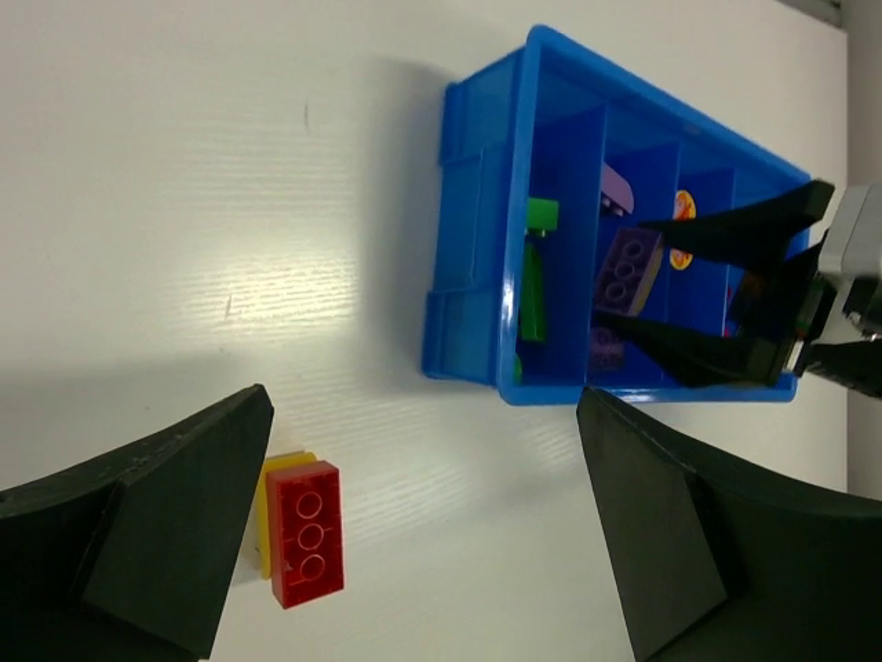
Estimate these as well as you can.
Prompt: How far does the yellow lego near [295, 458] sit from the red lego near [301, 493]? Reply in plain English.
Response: That's roughly 1.4 inches.

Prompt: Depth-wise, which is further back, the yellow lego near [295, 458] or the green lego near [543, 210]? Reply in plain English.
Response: The green lego sits farther back.

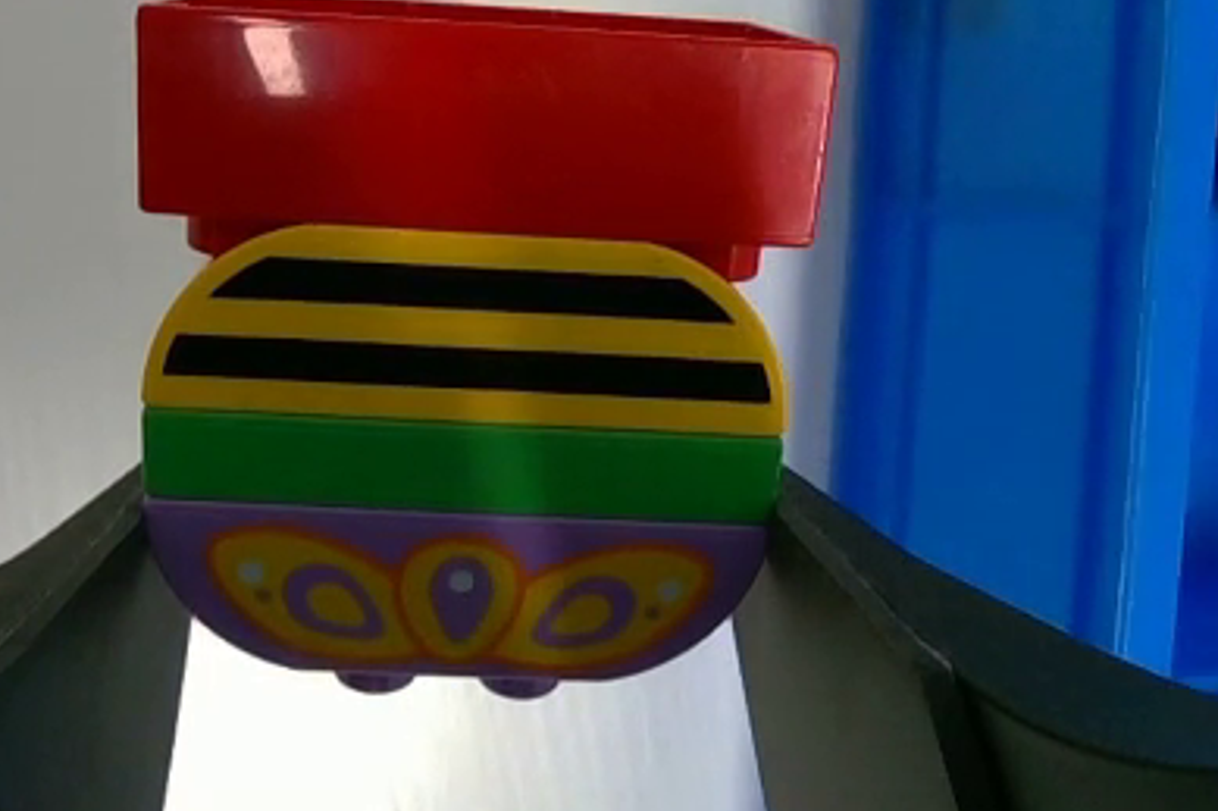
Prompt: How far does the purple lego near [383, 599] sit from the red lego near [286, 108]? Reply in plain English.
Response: That's roughly 1.9 inches.

